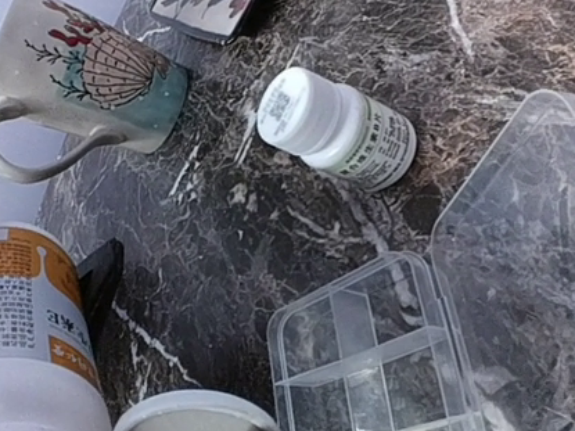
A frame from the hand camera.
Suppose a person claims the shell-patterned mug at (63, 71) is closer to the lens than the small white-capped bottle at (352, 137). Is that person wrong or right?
wrong
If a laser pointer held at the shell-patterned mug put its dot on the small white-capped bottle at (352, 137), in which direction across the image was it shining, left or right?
right
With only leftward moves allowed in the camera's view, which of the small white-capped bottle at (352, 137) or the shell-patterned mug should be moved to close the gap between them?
the small white-capped bottle
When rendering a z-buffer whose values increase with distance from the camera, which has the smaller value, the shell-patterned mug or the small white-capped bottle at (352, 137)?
the small white-capped bottle
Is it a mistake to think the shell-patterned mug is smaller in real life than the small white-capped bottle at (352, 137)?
yes
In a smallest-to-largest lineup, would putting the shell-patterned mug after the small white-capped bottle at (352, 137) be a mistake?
no
